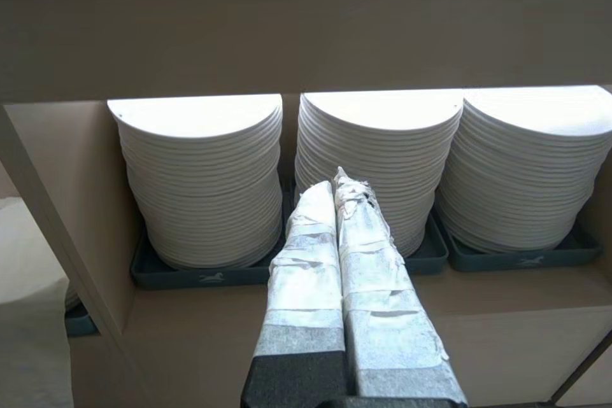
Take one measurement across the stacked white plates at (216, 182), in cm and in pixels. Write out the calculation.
Actual size ~ 22.0 cm
Endpoints: (130, 185), (278, 180)
Apparent size = sqrt((278 - 130)**2 + (185 - 180)**2) = 148 px
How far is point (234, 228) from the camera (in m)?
0.622
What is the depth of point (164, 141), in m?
0.512
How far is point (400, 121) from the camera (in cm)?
52.9
